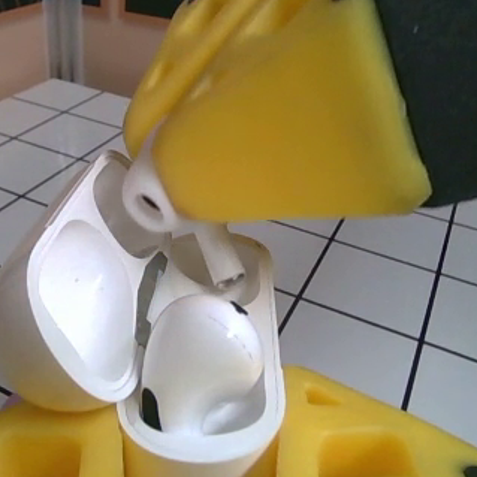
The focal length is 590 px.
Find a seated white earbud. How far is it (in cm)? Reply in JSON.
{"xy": [204, 364], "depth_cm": 7.2}
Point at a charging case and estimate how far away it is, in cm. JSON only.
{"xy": [63, 296], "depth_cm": 7.4}
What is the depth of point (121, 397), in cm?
7.1
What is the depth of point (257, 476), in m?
0.068
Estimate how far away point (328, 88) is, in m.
0.079
